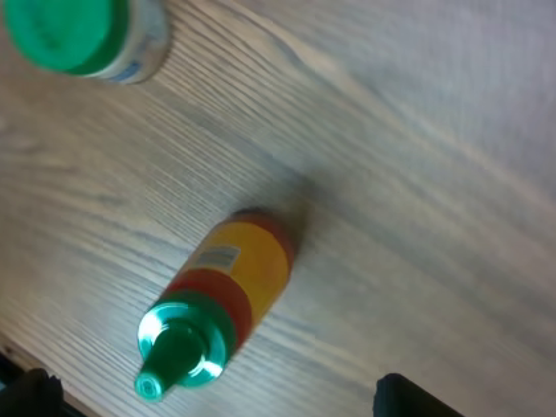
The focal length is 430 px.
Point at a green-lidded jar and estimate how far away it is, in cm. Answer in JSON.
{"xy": [95, 39], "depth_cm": 22.7}
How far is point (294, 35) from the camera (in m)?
0.278
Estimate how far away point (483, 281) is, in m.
0.283
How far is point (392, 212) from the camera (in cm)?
28.8
